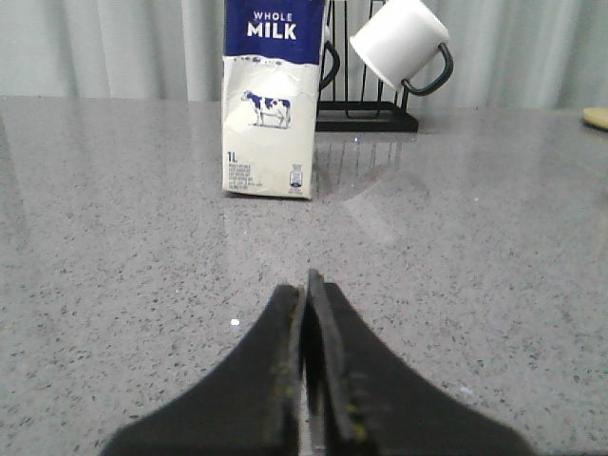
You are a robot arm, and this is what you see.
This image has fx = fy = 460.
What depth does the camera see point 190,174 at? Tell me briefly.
Looks like 44.0cm.
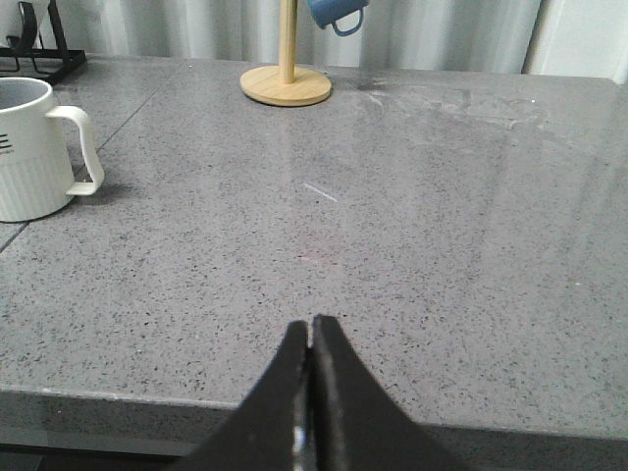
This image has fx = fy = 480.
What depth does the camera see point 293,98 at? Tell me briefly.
Looks like 62.8cm.
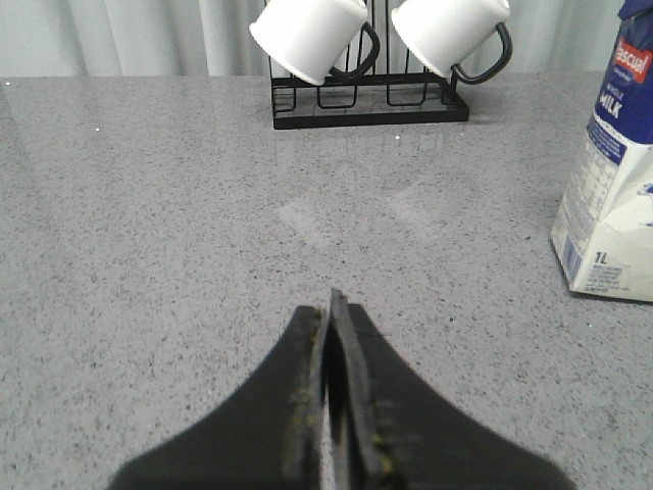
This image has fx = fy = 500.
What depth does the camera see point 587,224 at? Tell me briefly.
Looks like 31.8cm.
